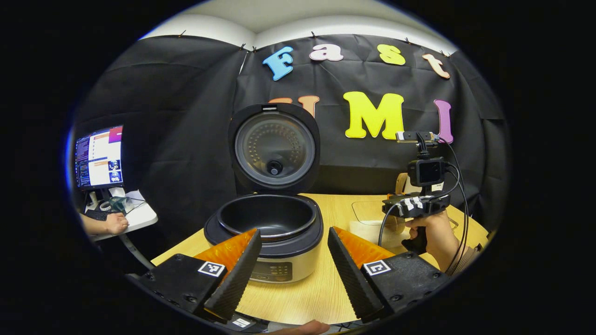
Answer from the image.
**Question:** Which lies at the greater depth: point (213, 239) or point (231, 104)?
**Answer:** point (231, 104)

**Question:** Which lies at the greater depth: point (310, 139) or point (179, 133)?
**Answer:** point (179, 133)

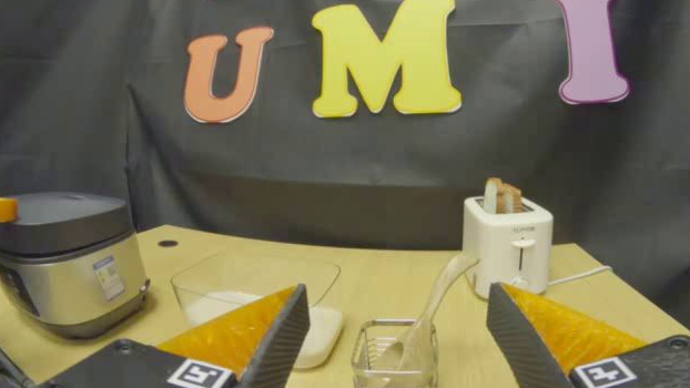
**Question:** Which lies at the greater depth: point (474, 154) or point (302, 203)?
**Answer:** point (302, 203)

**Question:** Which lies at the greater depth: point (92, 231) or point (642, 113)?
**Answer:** point (642, 113)

